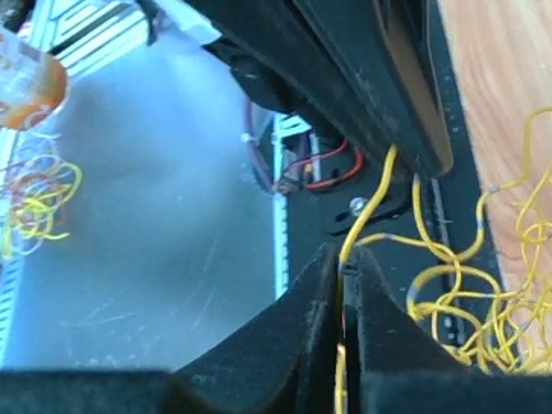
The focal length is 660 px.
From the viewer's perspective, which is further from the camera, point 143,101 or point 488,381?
point 143,101

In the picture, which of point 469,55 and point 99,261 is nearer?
point 469,55

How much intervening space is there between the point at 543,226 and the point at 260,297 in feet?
0.708

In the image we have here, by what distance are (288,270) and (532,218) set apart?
18.5 cm

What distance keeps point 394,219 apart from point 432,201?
0.095 feet

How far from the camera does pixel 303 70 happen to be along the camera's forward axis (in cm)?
11.9

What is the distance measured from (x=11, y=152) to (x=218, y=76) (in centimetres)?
36.0

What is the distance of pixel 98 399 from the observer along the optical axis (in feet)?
0.115

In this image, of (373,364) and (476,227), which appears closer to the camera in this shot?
(373,364)

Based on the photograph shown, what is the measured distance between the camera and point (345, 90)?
123 millimetres

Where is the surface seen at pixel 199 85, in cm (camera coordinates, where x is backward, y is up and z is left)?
(-67.0, 12.2, 7.3)

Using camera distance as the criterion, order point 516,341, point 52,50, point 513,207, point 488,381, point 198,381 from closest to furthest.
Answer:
point 488,381 → point 198,381 → point 516,341 → point 513,207 → point 52,50

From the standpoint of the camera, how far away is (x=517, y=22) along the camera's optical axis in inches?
17.41

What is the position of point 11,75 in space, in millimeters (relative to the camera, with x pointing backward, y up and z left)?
(-789, 152, 297)

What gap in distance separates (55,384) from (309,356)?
0.053 m

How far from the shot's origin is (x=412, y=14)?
130 mm

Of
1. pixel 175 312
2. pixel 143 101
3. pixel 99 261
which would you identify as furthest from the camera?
pixel 143 101

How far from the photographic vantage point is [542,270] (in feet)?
1.180

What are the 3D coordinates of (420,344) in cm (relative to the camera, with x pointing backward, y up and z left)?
(-8.7, -1.8, -2.0)

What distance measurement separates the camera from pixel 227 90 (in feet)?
2.085

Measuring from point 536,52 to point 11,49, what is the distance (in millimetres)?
609

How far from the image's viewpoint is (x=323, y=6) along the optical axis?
0.109 metres

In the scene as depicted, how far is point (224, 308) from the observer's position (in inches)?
20.25
